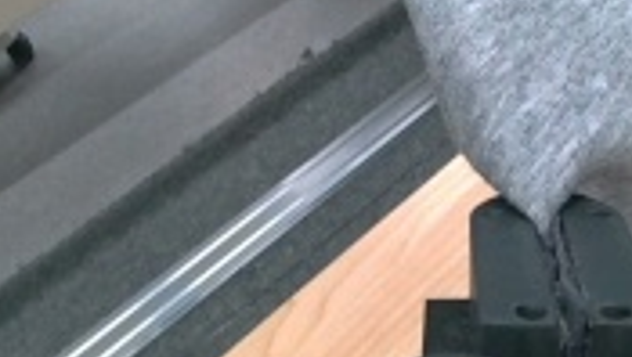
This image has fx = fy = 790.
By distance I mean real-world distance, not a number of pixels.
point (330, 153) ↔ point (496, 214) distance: 1.26 metres
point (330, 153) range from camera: 1.37 metres
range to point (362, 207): 1.29 metres
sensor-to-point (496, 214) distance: 0.11 metres
